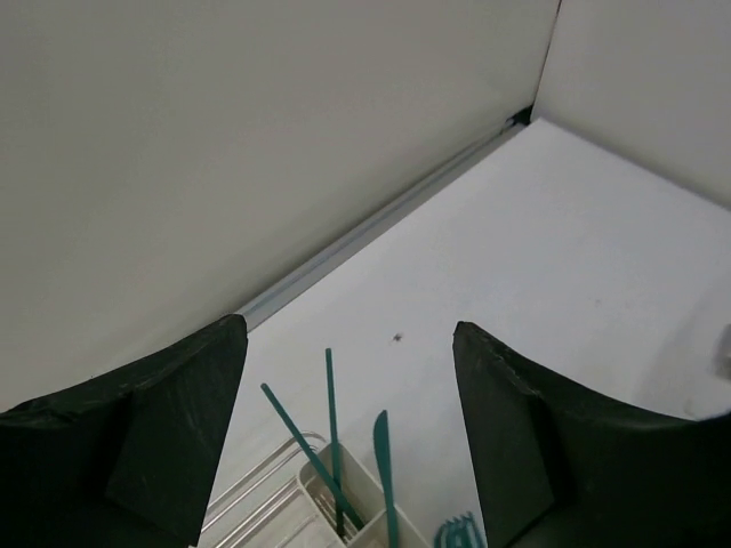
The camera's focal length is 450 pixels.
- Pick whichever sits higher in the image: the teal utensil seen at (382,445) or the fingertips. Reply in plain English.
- In the image, the fingertips appear higher than the teal utensil seen at (382,445).
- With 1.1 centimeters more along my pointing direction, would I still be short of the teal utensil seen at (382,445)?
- yes
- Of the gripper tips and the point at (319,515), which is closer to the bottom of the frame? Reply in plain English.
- The point at (319,515) is nearer the bottom of the frame than the gripper tips.
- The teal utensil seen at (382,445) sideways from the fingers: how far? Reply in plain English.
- Measured left/right from the fingertips, the teal utensil seen at (382,445) sits 1.7 centimeters to the right.
